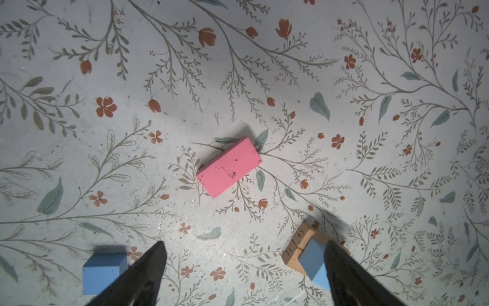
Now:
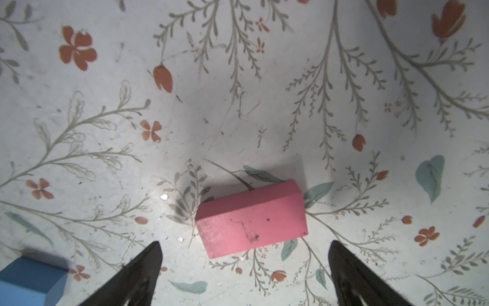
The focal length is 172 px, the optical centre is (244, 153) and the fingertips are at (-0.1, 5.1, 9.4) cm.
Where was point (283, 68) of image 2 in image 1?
[215, 78]
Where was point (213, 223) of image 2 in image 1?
[206, 173]
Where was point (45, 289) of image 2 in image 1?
[117, 263]
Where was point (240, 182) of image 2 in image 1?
[215, 149]
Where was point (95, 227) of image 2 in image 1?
[137, 213]
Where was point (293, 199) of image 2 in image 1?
[245, 142]
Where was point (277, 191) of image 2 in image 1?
[236, 143]
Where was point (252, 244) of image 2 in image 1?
[233, 179]
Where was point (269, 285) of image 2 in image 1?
[260, 213]
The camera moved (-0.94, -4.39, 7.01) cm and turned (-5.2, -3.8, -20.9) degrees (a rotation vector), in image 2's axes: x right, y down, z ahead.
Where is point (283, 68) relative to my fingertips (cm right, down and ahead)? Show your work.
Match in image 1: (215, 78)
Lens distortion: small, but non-square pixels can throw off triangulation
Depth ≈ 8.6 cm
Right of the camera ≈ 1.9 cm
Down from the camera ≈ -3.9 cm
From the fingertips = (right, down, depth) − fingertips = (1.9, -3.9, 8.6) − (-0.1, 5.1, 9.4) = (2.0, -9.0, -0.8) cm
Between the fingers? no
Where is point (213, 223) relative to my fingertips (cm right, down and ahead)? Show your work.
Match in image 1: (206, 173)
Lens distortion: small
With the camera's turn undone = (206, 173) rotated by (5.2, 3.8, 20.9) degrees = (216, 145)
Parallax in y = 145 − 223 = -78 px
Pixels from centre = 145 − 153 = -8 px
Depth = (focal length × move down − pixels from centre × move ahead) / parallax = (172 × (-4.39) − (-8) × 7.01) / (-78) = (-755.08 − (-56.08)) / (-78) = -699 / (-78) = 9.0 cm
Right of the camera ≈ -1.6 cm
Down from the camera ≈ 3.4 cm
From the fingertips = (right, down, depth) − fingertips = (-1.6, 3.4, 9.0) − (-0.1, 5.1, 9.4) = (-1.5, -1.7, -0.4) cm
Between the fingers? maybe
